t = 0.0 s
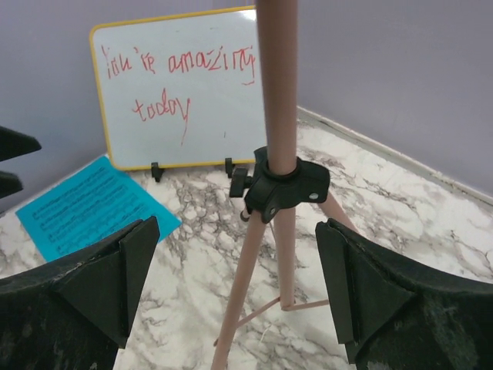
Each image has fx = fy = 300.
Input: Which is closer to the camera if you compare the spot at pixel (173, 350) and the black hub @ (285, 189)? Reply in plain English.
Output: Looking at the spot at pixel (173, 350) and the black hub @ (285, 189), the camera sits closer to the black hub @ (285, 189).
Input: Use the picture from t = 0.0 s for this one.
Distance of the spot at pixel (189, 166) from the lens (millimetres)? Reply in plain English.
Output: The distance from the camera to the spot at pixel (189, 166) comes out to 638 millimetres.
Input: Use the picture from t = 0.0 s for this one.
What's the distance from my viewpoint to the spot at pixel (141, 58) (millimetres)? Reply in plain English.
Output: The image puts the spot at pixel (141, 58) at a depth of 569 millimetres.
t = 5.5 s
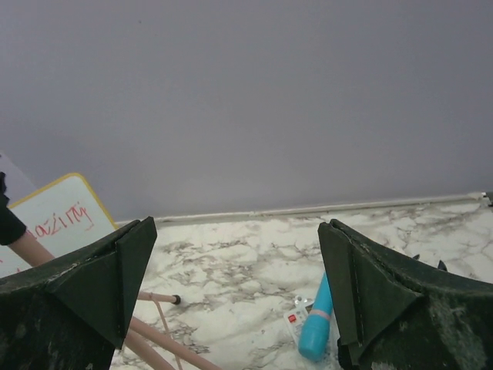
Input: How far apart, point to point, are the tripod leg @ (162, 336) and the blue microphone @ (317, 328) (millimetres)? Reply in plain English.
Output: The estimated distance from the blue microphone @ (317, 328) to the tripod leg @ (162, 336) is 253 millimetres.
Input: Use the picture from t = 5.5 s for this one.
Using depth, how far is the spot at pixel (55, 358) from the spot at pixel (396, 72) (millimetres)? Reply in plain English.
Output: The direct distance between the spot at pixel (55, 358) and the spot at pixel (396, 72) works out to 603 millimetres.
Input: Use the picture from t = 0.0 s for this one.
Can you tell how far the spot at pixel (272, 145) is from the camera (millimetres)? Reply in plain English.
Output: From where the picture was taken, the spot at pixel (272, 145) is about 187 millimetres away.
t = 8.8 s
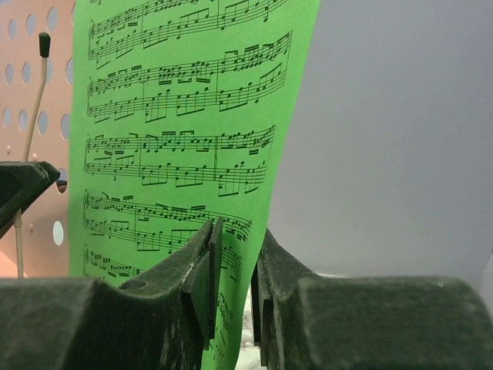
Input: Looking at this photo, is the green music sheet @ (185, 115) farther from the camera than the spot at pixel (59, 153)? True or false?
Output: False.
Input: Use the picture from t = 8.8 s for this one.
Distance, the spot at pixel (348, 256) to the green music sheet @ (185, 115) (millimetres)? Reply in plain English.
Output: As the crow flies, the spot at pixel (348, 256) to the green music sheet @ (185, 115) is 735 millimetres.
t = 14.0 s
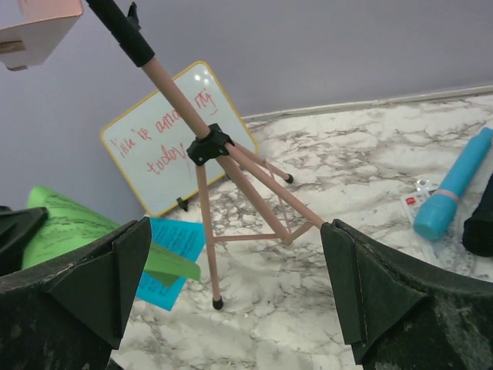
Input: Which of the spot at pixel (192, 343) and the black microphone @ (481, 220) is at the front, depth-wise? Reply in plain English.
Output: The spot at pixel (192, 343) and the black microphone @ (481, 220) differ in depth, and the closer of them is the black microphone @ (481, 220).
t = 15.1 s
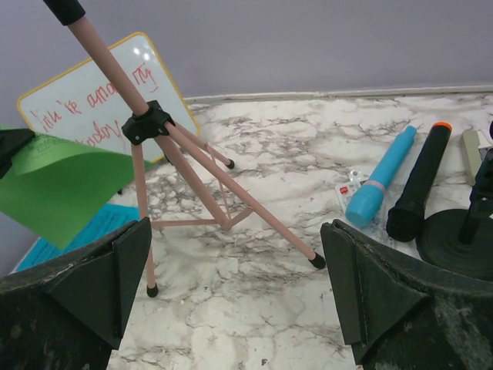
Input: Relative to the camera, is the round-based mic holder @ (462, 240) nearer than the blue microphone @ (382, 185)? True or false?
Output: True.
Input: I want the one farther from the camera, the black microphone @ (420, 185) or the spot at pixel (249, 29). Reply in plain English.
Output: Between the black microphone @ (420, 185) and the spot at pixel (249, 29), the more distant from the lens is the spot at pixel (249, 29).
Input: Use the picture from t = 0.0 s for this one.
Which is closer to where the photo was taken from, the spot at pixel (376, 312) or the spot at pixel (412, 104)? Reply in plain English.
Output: For the spot at pixel (376, 312) versus the spot at pixel (412, 104), closer to the camera is the spot at pixel (376, 312).
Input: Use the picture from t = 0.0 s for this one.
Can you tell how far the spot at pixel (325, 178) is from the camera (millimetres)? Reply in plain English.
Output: The depth of the spot at pixel (325, 178) is 205 millimetres.
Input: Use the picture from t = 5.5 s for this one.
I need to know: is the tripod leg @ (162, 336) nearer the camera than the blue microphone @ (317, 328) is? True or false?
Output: True.
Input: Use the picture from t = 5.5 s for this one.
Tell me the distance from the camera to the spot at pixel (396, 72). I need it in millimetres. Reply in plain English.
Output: The estimated depth of the spot at pixel (396, 72) from the camera is 529 millimetres.
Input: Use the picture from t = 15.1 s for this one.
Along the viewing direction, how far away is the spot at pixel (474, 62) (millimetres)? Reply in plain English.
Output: The distance from the camera to the spot at pixel (474, 62) is 570 millimetres.
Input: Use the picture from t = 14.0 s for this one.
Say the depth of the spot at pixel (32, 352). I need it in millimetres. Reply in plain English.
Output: The distance between the lens and the spot at pixel (32, 352) is 69 millimetres.
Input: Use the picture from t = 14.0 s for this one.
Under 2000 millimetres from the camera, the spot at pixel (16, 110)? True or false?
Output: True.
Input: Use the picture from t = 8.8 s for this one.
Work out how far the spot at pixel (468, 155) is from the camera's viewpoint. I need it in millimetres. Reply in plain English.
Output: Measured from the camera, the spot at pixel (468, 155) is 591 millimetres away.
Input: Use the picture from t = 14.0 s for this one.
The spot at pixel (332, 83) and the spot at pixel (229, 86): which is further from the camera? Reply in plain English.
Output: Of the spot at pixel (332, 83) and the spot at pixel (229, 86), the one with the larger depth is the spot at pixel (229, 86).
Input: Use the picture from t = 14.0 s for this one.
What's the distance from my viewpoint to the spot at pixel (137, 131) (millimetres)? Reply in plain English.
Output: Looking through the camera, the spot at pixel (137, 131) is about 793 millimetres away.
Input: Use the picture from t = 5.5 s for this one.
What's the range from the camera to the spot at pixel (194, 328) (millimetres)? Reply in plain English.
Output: Measured from the camera, the spot at pixel (194, 328) is 592 millimetres away.
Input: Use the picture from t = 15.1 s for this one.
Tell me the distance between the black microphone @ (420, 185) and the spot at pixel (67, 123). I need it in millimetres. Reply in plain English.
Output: The Euclidean distance from the black microphone @ (420, 185) to the spot at pixel (67, 123) measures 752 millimetres.
